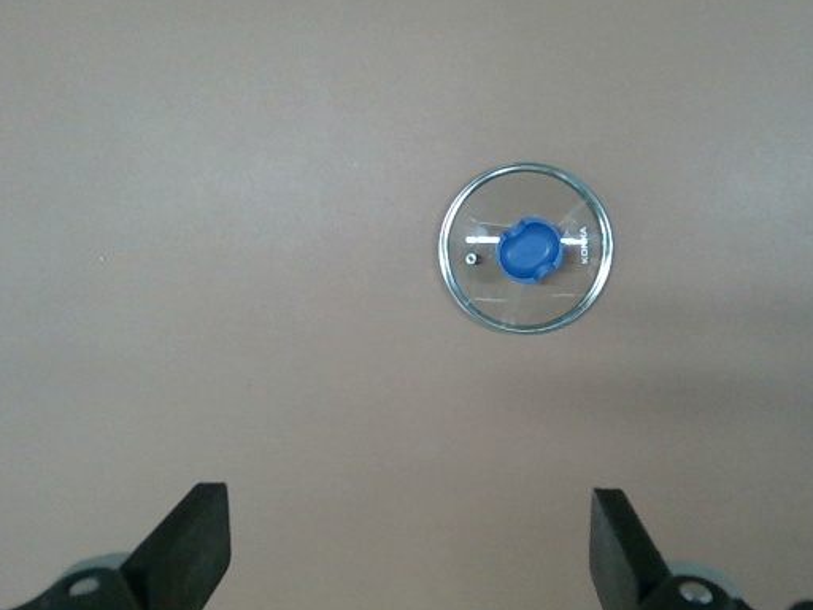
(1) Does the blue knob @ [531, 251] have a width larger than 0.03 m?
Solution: Yes
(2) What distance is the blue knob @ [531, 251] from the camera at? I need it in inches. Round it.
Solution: 23 in
